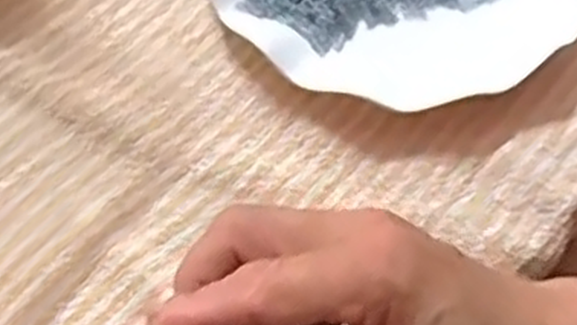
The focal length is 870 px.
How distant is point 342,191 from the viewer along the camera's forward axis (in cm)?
39.4

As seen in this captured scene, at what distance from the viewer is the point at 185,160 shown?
38.9cm

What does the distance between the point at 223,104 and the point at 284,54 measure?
1.45 inches

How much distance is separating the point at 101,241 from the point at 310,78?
118 mm

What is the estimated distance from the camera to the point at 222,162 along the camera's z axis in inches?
15.39

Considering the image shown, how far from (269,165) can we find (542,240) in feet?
0.404

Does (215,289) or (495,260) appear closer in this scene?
(215,289)

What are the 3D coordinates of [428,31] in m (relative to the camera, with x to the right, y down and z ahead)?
(0.066, -0.063, 0.429)

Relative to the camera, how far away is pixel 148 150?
390mm

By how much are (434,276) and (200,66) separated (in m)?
0.181

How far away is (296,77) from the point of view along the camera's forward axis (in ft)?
1.294

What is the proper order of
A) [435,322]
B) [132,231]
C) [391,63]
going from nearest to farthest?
[435,322] → [132,231] → [391,63]

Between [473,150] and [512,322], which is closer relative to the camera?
[512,322]

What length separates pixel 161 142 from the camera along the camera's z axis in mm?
392

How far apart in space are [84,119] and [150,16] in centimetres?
6.6

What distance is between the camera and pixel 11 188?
37.7 cm

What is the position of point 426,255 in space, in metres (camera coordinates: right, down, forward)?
(0.043, 0.029, 0.281)

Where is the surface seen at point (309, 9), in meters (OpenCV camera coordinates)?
(0.009, -0.072, 0.416)

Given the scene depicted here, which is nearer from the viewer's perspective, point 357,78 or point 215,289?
point 215,289

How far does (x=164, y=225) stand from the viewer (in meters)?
0.376

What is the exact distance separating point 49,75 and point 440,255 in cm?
20.7

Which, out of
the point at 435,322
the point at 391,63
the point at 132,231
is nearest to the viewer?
the point at 435,322

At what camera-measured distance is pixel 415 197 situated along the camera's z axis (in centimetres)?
39.6
